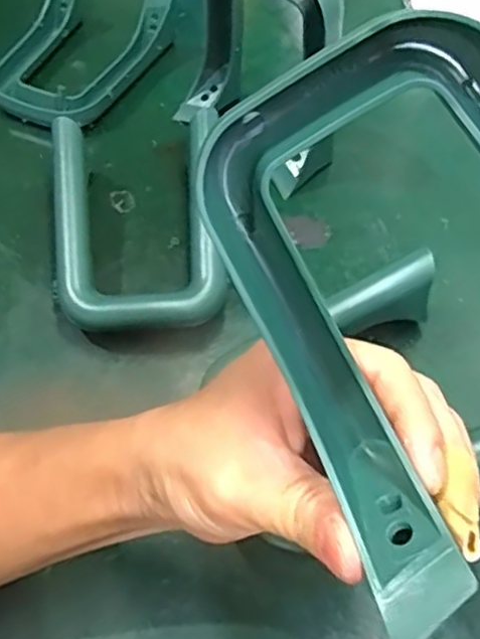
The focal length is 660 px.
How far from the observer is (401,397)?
0.774 feet

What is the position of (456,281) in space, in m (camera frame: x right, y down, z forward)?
(0.141, -0.029, 0.462)

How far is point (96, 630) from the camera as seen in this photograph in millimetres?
345

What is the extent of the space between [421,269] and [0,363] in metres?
0.26

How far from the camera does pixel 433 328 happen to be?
0.44m

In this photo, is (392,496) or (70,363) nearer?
(392,496)

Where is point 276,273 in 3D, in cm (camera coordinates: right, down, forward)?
(1.3, -1.8, 24.5)

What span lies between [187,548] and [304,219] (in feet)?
0.76

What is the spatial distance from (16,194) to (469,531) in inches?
15.35

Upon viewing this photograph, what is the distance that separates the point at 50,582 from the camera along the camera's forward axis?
0.35 m

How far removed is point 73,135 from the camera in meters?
0.45

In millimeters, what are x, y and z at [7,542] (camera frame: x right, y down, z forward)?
(-99, 92, 291)

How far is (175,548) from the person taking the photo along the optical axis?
0.37 m

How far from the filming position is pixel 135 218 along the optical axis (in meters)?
0.48

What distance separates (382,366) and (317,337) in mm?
24

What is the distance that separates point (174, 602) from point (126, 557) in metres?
0.03

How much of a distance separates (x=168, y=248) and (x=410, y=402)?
265 mm

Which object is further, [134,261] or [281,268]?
[134,261]

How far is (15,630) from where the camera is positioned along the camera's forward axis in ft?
1.12

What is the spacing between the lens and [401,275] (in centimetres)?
39.6
